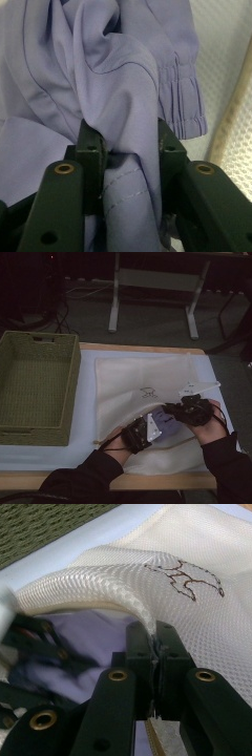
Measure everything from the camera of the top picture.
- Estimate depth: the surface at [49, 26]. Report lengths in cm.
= 11.5
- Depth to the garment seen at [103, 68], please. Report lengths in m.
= 0.095
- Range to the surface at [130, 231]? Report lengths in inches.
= 2.7
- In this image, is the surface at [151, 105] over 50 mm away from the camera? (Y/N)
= Y
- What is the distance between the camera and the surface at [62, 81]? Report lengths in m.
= 0.107
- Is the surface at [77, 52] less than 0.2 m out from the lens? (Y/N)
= Y
